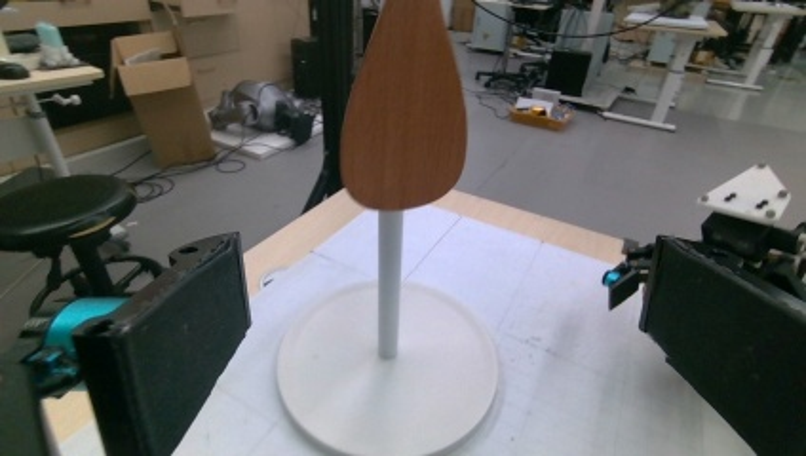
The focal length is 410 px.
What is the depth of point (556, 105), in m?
2.990
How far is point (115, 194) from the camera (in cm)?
101.8
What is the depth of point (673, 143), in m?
2.699
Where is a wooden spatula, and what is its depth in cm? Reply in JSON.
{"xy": [403, 132], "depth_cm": 22.6}
